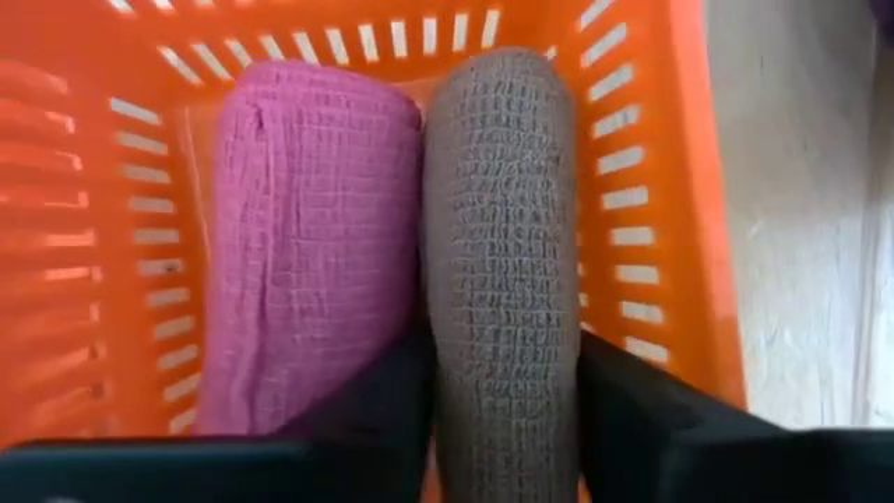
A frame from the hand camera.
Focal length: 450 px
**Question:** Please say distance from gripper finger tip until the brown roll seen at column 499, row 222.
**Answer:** 39 millimeters

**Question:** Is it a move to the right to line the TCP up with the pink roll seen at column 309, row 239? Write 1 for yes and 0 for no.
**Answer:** 0

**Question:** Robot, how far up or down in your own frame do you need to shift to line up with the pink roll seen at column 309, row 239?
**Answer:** 29 millimeters up

